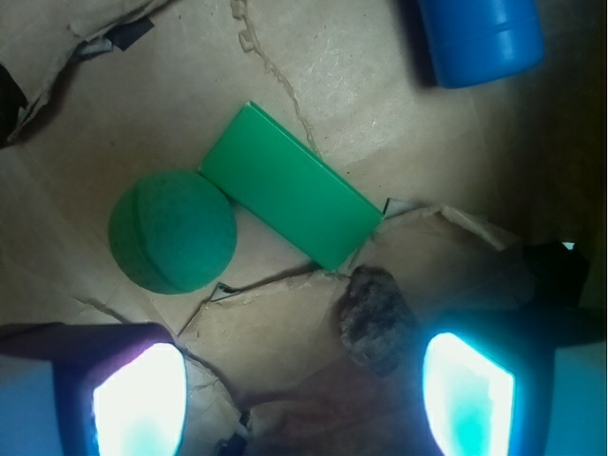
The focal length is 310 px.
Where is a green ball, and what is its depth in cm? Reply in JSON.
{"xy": [172, 232], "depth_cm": 8.5}
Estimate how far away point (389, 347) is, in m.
0.118
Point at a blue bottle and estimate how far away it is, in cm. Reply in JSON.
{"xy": [480, 37], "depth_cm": 8.4}
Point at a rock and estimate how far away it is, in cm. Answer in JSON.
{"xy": [378, 318], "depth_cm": 12.1}
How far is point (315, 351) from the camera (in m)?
0.149
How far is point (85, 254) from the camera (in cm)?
11.9
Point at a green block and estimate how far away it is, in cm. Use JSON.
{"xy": [290, 185], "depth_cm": 10.7}
